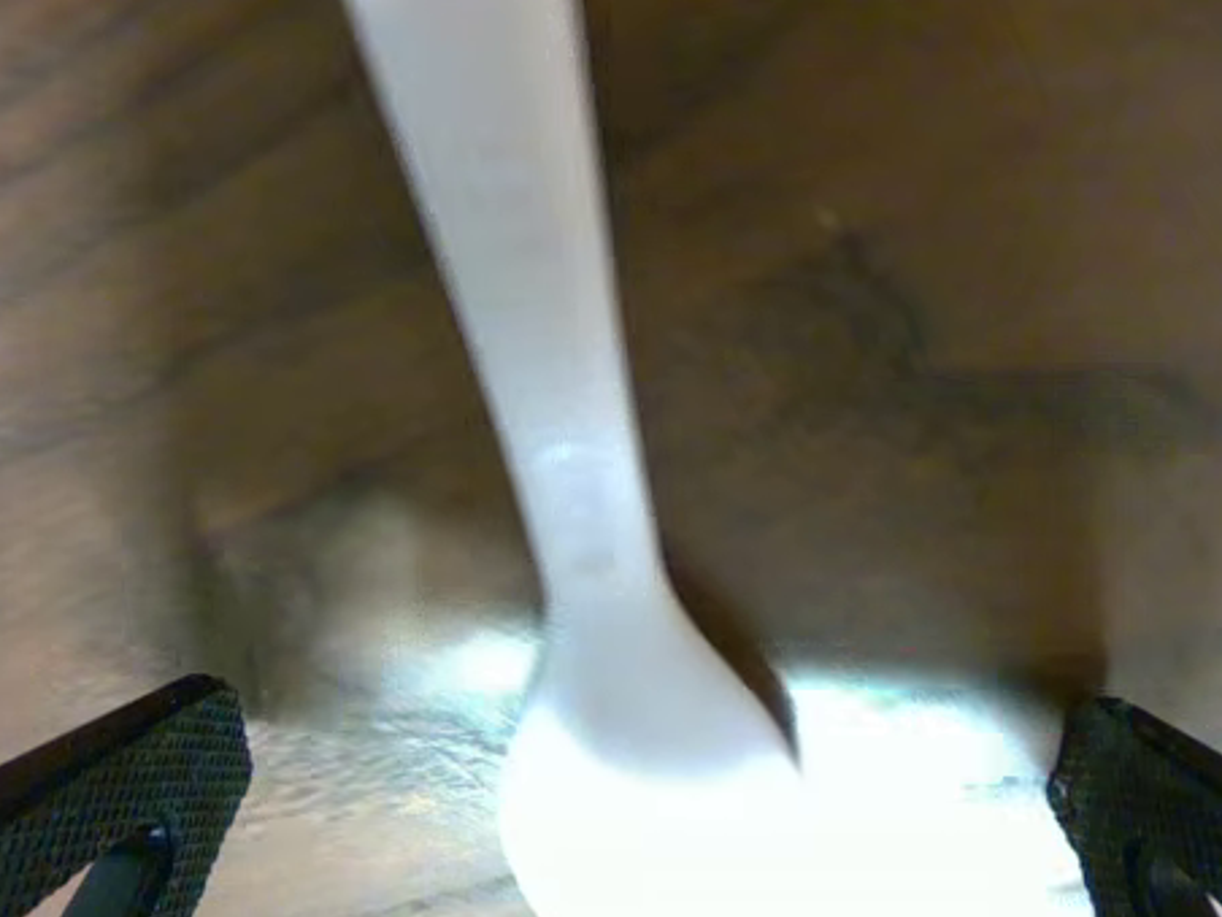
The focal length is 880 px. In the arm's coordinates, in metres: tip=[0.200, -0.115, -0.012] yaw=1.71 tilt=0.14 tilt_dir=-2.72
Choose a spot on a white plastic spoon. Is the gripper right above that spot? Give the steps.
White plastic spoon: pixel (647, 783)
Going straight down, the gripper lands at: (649, 732)
Offset right in the picture: about 0.000 m
Offset up in the picture: about -0.007 m
Picture right, in the arm's axes = (cos(yaw), sin(yaw)) = (cos(1.71), sin(1.71)) = (-0.139, 0.990)
Picture up, in the arm's axes = (-sin(yaw), cos(yaw)) = (-0.990, -0.139)
Move = offset right * picture right + offset up * picture up = 0.000 * (-0.139, 0.990) + (-0.007) * (-0.990, -0.139) = (0.007, 0.001) m
New position = tip + move = (0.200, -0.115) + (0.007, 0.001) = (0.207, -0.114) m
Distance to move = sqrt(0.007^2 + 0.001^2) = 0.007 m
Lined up (within 0.02 m)? 0.007 < 0.02, so yes
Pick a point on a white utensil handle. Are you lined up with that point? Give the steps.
White utensil handle: pixel (460, 17)
Going straight down, the gripper lands at: (649, 732)
Offset right in the picture: about -0.017 m
Offset up in the picture: about 0.074 m
Picture right, in the arm's axes = (cos(yaw), sin(yaw)) = (cos(1.71), sin(1.71)) = (-0.139, 0.990)
Picture up, in the arm's axes = (-sin(yaw), cos(yaw)) = (-0.990, -0.139)
Move = offset right * picture right + offset up * picture up = -0.017 * (-0.139, 0.990) + 0.074 * (-0.990, -0.139) = (-0.071, -0.027) m
New position = tip + move = (0.200, -0.115) + (-0.071, -0.027) = (0.129, -0.142) m
Distance to move = sqrt((-0.071)^2 + (-0.027)^2) = 0.076 m
Lined up (within 0.02 m)? 0.076 >= 0.02, so no
